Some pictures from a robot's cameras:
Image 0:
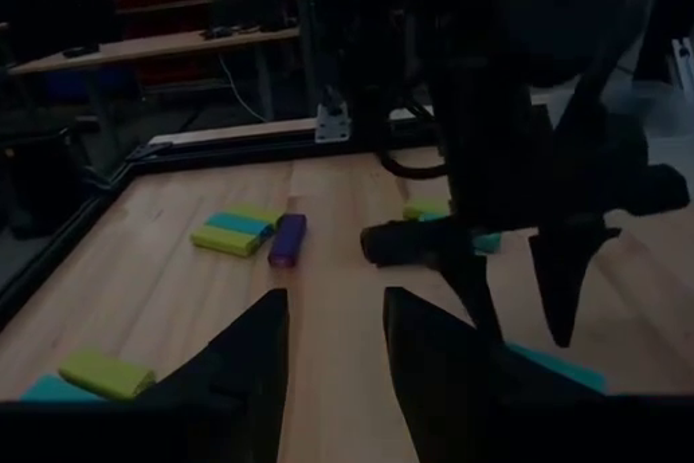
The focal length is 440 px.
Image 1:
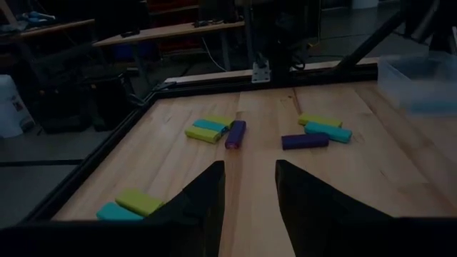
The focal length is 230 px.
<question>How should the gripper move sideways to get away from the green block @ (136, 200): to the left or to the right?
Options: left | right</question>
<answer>right</answer>
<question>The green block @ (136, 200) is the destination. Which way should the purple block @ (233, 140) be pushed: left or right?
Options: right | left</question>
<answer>left</answer>
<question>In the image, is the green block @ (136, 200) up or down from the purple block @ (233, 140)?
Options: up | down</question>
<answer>down</answer>
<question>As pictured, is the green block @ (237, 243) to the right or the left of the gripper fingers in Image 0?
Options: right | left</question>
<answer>left</answer>
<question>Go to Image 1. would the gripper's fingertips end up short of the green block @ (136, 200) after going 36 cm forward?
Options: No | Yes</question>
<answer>No</answer>
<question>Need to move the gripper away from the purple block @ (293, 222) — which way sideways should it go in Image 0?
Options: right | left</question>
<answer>right</answer>
